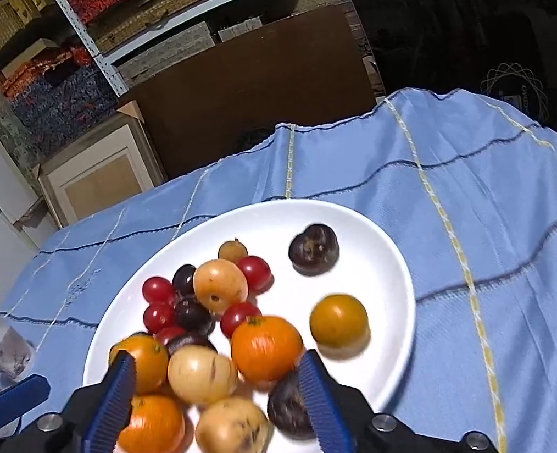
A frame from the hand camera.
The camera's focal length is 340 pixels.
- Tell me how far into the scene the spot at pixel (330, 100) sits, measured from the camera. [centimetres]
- 111.9 cm.
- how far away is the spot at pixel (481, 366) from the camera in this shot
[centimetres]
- 16.7 cm.
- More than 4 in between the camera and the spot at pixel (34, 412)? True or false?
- True.
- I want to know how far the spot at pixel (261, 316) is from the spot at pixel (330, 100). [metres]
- 1.060 m.
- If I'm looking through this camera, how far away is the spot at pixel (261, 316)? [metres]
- 0.204 m.
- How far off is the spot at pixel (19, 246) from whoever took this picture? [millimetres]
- 1199 mm.
